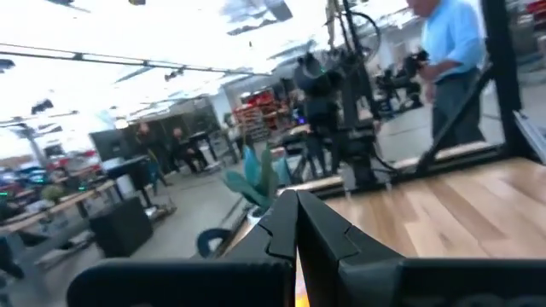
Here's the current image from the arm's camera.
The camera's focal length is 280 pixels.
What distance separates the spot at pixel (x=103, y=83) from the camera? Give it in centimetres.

436.3

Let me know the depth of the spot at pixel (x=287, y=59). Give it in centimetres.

466.9

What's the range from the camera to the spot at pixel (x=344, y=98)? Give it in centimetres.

52.4

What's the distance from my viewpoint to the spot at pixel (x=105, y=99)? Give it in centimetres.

429.1

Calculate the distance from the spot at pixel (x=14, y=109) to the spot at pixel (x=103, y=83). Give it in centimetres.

117.4

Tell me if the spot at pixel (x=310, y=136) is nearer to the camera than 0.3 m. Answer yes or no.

No.

